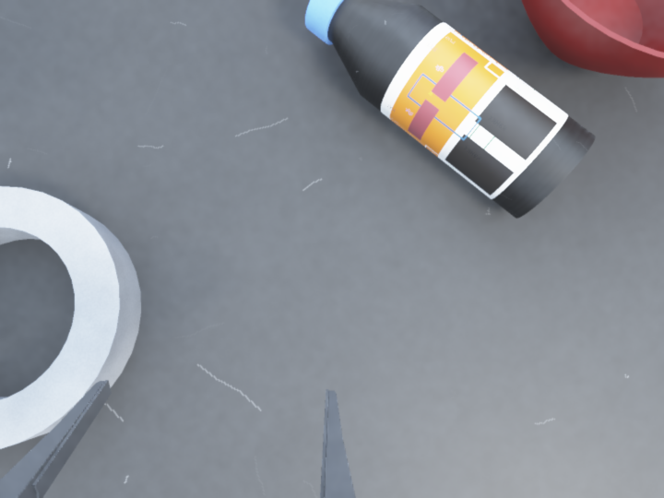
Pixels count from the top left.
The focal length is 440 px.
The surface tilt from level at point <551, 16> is 65°.
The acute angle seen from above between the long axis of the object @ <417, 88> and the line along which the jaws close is 38°.
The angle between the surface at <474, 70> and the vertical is 85°.
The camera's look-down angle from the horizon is 78°.
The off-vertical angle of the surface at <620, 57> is 23°.
